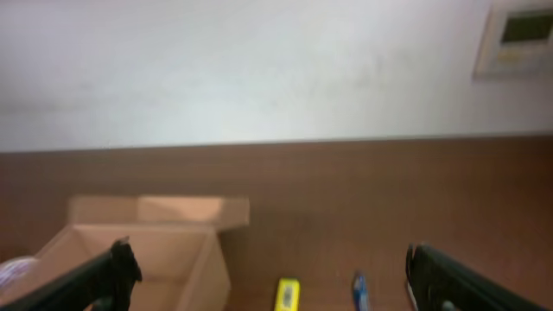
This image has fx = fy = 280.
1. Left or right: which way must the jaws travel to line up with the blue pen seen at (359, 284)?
right
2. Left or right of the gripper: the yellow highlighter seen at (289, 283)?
right
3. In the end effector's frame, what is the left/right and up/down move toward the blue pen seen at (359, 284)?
right: 0.105 m; down: 0.217 m
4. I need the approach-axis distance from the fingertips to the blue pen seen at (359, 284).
about 0.175 m
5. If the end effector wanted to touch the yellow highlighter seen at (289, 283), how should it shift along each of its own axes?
right: 0.017 m; down: 0.216 m; forward: 0.176 m
